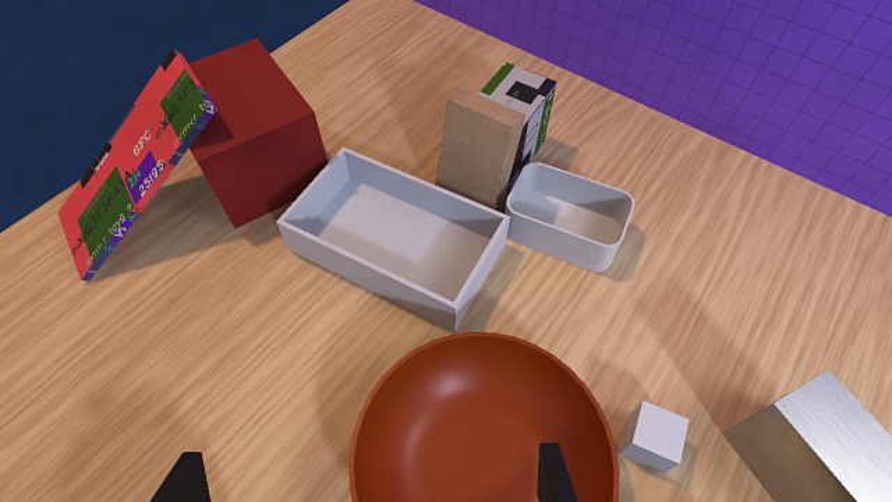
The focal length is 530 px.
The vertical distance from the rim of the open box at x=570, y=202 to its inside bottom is 3.4 cm.
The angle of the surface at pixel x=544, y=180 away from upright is 0°.
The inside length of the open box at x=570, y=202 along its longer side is 8.8 cm.
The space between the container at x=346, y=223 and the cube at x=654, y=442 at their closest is 13.1 cm.
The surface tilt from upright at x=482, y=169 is 14°.
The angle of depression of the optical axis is 57°.
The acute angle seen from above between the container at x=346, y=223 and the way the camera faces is 62°.
